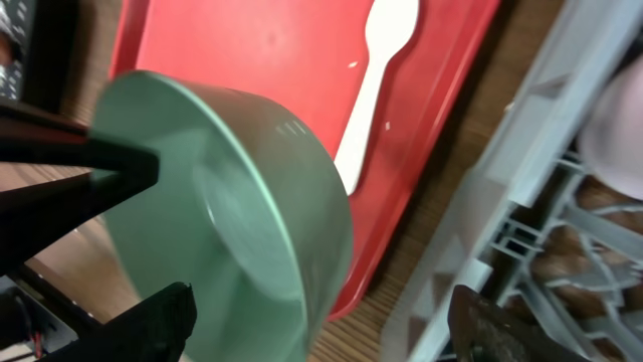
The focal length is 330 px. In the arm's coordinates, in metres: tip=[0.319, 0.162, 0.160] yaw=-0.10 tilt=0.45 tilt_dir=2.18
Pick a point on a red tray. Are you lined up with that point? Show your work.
Red tray: at (277, 49)
Spot straight below the gripper: (317, 299)
Gap right in the image ~ -0.088 m
Gap up in the image ~ 0.125 m
Image right, in the arm's axes = (cos(yaw), sin(yaw)) = (cos(-0.10), sin(-0.10)) = (0.995, -0.100)
Image up, in the arm's axes = (-sin(yaw), cos(yaw)) = (0.100, 0.995)
Move = gap right * image right + gap up * image up = -0.088 * (0.995, -0.100) + 0.125 * (0.100, 0.995) = (-0.075, 0.133) m
Goal = tip + move = (0.319, 0.162) + (-0.075, 0.133) = (0.244, 0.295) m
Distance to move = sqrt((-0.075)**2 + 0.133**2) = 0.153 m
Lined up (within 0.02 m)? 0.153 >= 0.02, so no
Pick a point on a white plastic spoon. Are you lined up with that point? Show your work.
White plastic spoon: at (392, 20)
Spot straight below the gripper: (317, 299)
Gap right in the image ~ 0.005 m
Gap up in the image ~ 0.132 m
Image right, in the arm's axes = (cos(yaw), sin(yaw)) = (cos(-0.10), sin(-0.10)) = (0.995, -0.100)
Image up, in the arm's axes = (-sin(yaw), cos(yaw)) = (0.100, 0.995)
Move = gap right * image right + gap up * image up = 0.005 * (0.995, -0.100) + 0.132 * (0.100, 0.995) = (0.018, 0.131) m
Goal = tip + move = (0.319, 0.162) + (0.018, 0.131) = (0.337, 0.293) m
Distance to move = sqrt(0.018**2 + 0.131**2) = 0.132 m
Lined up (within 0.02 m)? 0.132 >= 0.02, so no
